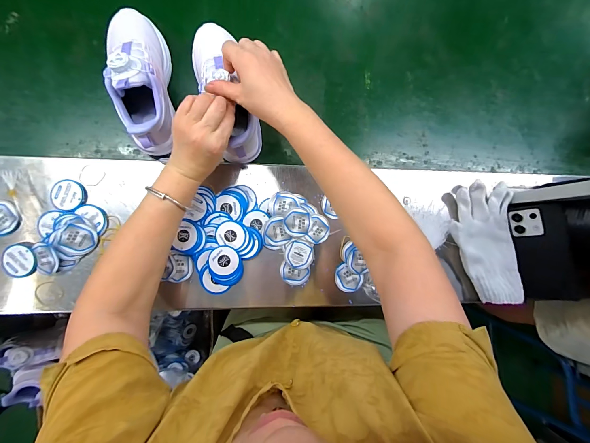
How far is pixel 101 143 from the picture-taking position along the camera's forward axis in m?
0.456

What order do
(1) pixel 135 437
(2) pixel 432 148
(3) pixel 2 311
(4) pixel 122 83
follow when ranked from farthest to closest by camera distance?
(2) pixel 432 148 > (3) pixel 2 311 > (4) pixel 122 83 > (1) pixel 135 437

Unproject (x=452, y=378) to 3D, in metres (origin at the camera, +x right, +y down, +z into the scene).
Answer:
(0.118, 0.117, 0.207)

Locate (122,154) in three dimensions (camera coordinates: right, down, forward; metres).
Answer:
(-0.285, -0.111, 0.457)

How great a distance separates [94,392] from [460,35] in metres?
0.785

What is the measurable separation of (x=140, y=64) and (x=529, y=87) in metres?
0.704

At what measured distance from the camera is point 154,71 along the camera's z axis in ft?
1.272

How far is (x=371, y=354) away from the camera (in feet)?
0.954

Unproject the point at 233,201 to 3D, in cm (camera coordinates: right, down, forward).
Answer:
(-9.8, -3.1, 44.3)

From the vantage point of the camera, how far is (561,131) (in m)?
0.559

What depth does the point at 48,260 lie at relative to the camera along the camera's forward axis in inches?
15.83

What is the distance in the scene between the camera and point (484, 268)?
0.472 m

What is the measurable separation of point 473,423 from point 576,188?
42.5 centimetres

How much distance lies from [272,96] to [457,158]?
1.283 feet

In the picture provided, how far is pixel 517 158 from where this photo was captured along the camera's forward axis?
21.50 inches

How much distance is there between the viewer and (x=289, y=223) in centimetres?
44.7

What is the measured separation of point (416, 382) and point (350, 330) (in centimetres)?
34.1

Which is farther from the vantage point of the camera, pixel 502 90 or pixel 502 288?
pixel 502 90

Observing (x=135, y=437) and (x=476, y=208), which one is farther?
(x=476, y=208)

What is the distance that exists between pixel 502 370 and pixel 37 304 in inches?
71.84

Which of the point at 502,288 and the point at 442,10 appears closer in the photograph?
the point at 502,288

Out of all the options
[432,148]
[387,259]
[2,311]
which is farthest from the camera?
[432,148]

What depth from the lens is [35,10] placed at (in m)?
0.450
